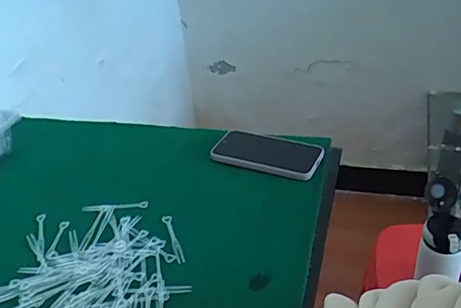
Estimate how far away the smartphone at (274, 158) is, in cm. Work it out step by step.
Edges: (214, 144), (319, 164)
Physical size parallel to the image plane ≈ 16.0 cm
Size in pixels = √((319 - 214)² + (164 - 144)²) = 107 px
Focal length ≈ 480 px
Depth = focal length × physical size / size in pixels = 480 × 16.0 / 107 = 71.8 cm
